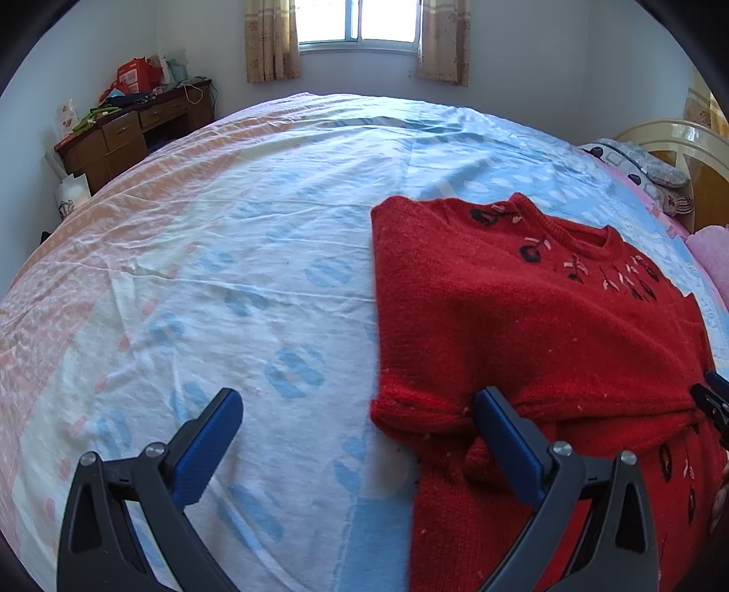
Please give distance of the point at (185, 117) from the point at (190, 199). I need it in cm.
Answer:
About 186.4 cm, straight-line.
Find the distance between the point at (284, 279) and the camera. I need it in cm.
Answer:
The depth is 16.4 cm.
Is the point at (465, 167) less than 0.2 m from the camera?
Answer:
No
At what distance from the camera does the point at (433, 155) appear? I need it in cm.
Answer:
Close to 32.4 cm.
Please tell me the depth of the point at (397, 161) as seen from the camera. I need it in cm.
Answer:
Roughly 29.1 cm from the viewpoint.
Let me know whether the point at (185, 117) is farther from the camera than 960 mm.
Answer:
Yes
